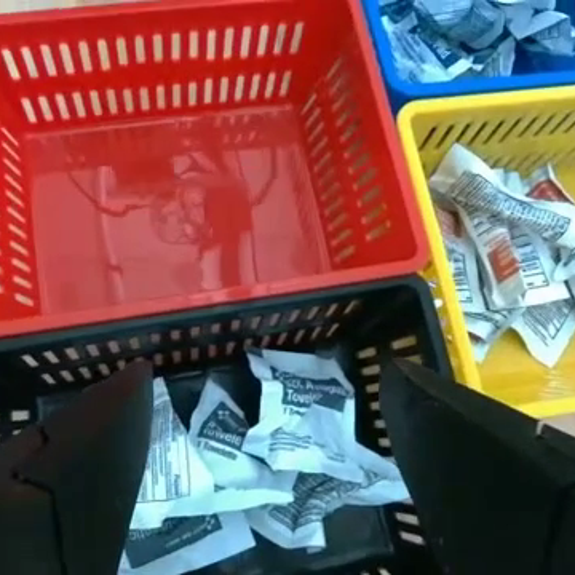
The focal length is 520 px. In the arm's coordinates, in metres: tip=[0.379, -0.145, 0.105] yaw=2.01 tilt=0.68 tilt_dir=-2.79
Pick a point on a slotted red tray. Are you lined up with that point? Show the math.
Slotted red tray: pixel (179, 176)
Where the gripper would land if lowered vertically: (226, 414)
Offset right in the image ≈ -0.019 m
Offset up in the image ≈ 0.104 m
Image right, in the arm's axes = (cos(yaw), sin(yaw)) = (cos(2.01), sin(2.01)) = (-0.425, 0.905)
Image up, in the arm's axes = (-sin(yaw), cos(yaw)) = (-0.905, -0.425)
Move = offset right × image right + offset up × image up = -0.019 × (-0.425, 0.905) + 0.104 × (-0.905, -0.425) = (-0.086, -0.061) m
Target = tip + move = (0.379, -0.145) + (-0.086, -0.061) = (0.293, -0.206) m
Distance to move = √((-0.086)² + (-0.061)²) = 0.105 m
Lined up (within 0.02 m)? 0.105 ≥ 0.02, so no
